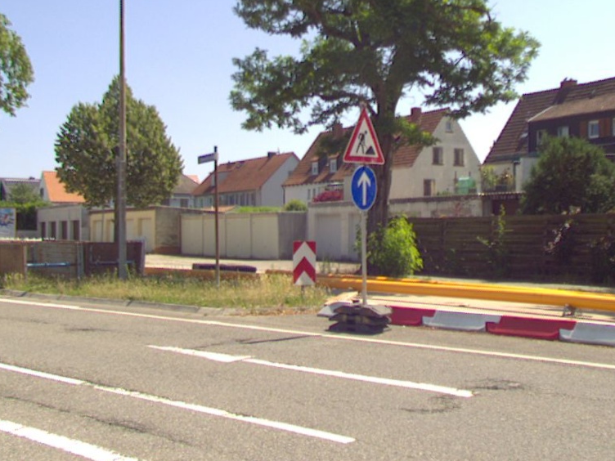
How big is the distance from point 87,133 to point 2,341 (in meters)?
26.8

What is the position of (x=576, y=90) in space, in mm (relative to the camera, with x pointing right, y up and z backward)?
(18755, 9474, -56622)

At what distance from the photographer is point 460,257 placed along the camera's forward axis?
2476 centimetres

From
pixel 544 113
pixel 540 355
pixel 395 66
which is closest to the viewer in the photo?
pixel 540 355

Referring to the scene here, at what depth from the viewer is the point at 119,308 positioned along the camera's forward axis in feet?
47.9

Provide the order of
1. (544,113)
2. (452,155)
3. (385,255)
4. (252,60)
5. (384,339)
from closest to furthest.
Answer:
(384,339), (385,255), (252,60), (544,113), (452,155)

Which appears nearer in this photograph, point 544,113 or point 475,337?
point 475,337

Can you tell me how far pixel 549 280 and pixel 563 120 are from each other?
3351 cm

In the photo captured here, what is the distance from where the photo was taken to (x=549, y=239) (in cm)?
2231

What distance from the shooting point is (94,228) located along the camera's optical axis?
60937 millimetres

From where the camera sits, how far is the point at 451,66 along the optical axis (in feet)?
70.2

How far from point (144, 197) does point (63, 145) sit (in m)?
4.61

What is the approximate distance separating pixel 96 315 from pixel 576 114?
149 ft

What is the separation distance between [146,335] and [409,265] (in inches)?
503

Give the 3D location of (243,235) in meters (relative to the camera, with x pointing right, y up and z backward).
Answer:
(-3.43, -0.26, -43.52)

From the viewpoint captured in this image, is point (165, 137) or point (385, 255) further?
point (165, 137)

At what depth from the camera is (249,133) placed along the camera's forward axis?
2628 centimetres

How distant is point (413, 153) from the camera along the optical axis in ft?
74.1

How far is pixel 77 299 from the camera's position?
15.9m

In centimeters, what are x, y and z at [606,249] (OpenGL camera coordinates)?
(752, -46, -2054)

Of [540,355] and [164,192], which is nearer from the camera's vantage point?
[540,355]

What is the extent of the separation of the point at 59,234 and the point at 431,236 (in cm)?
4725

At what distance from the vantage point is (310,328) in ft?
38.1
